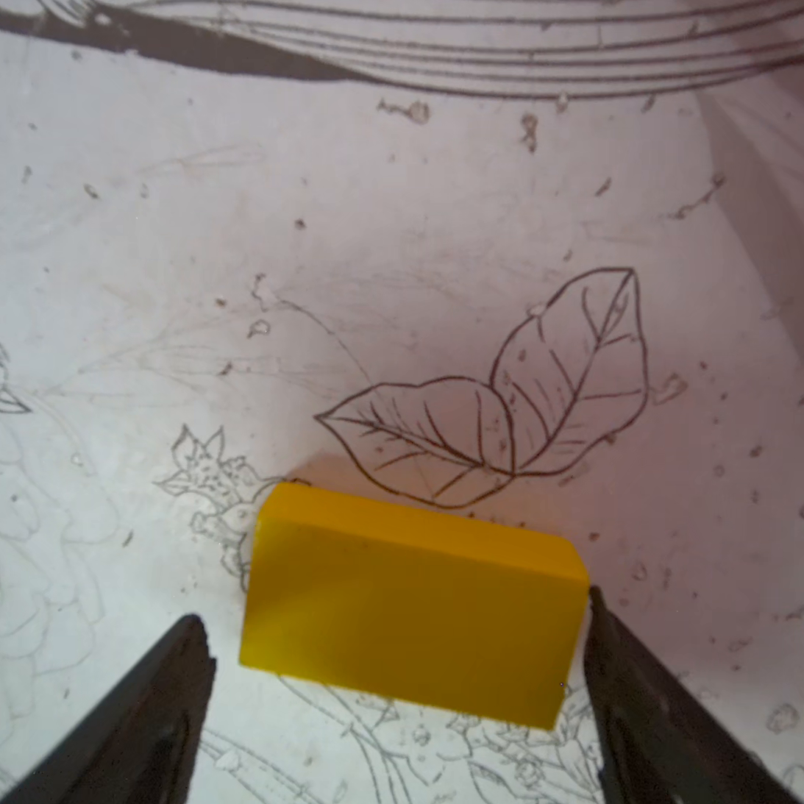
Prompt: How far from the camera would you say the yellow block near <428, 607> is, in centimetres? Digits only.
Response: 8.9

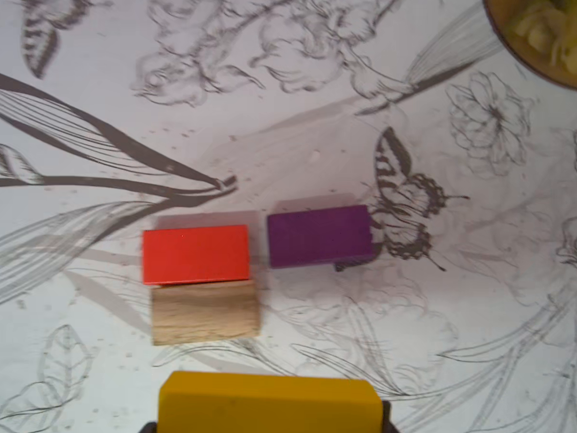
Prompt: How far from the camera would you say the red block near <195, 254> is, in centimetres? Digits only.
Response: 18.4

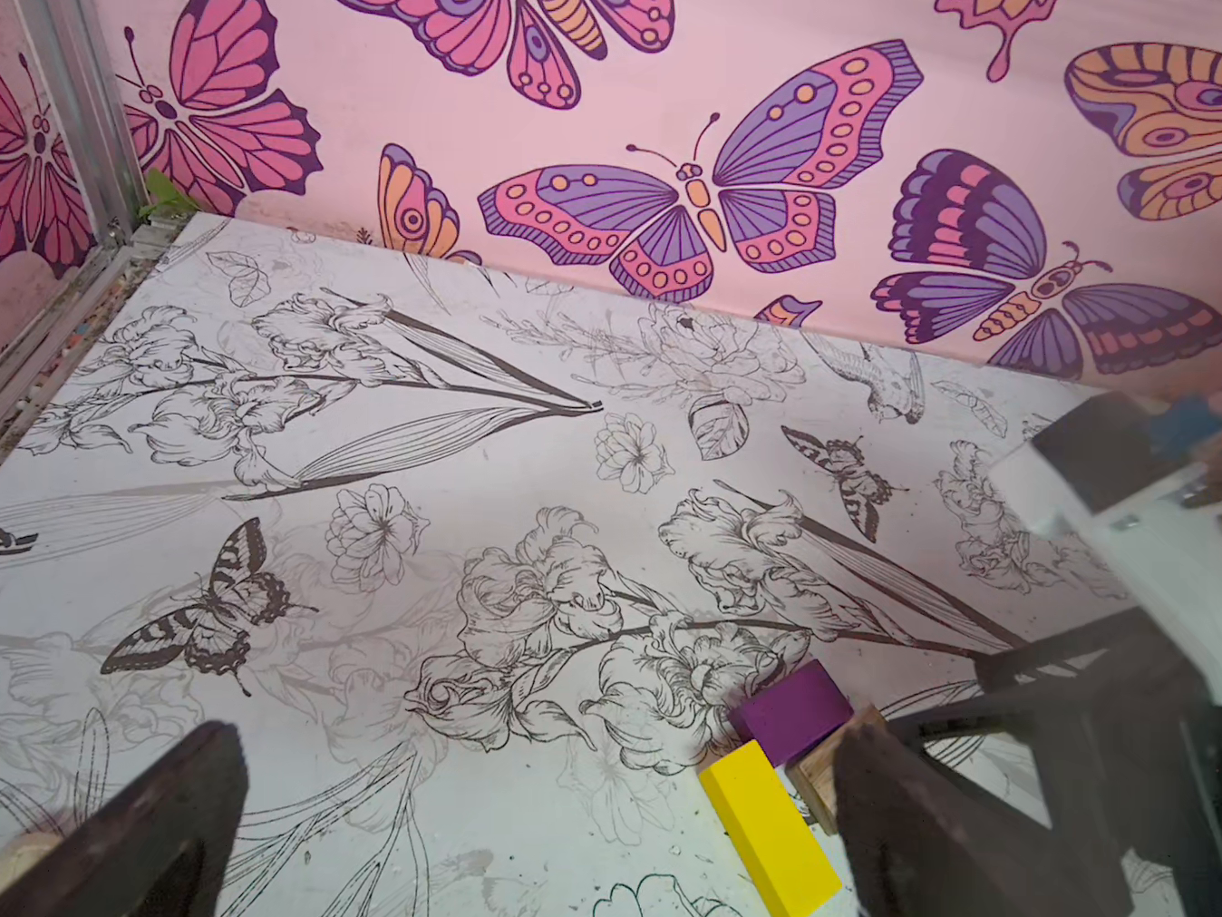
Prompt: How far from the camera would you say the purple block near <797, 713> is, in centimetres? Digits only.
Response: 30.9

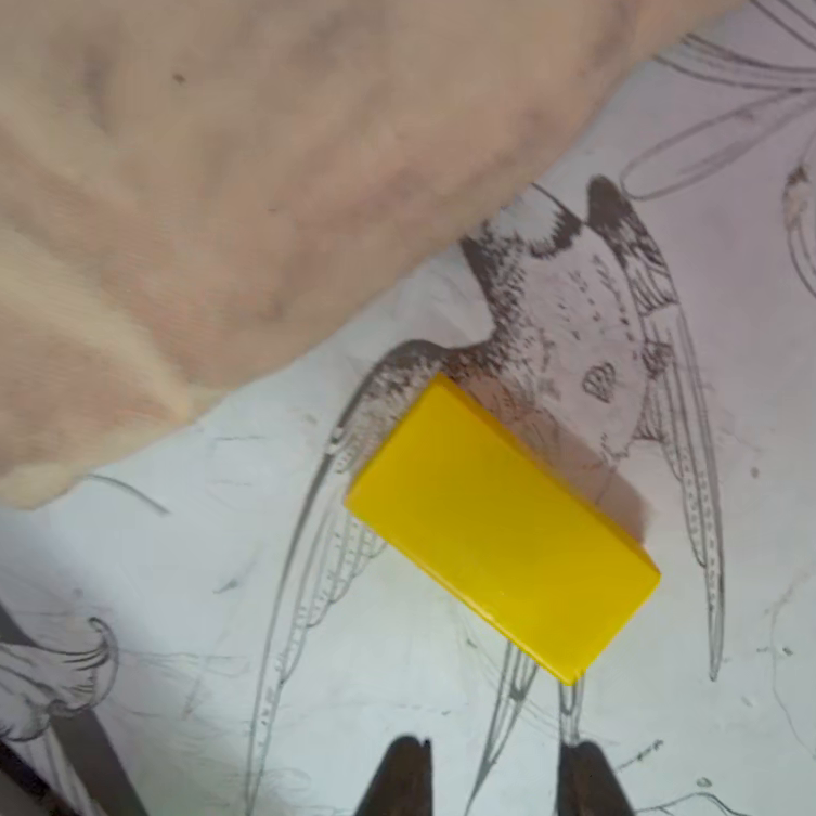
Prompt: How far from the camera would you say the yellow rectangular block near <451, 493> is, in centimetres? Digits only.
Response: 14.3

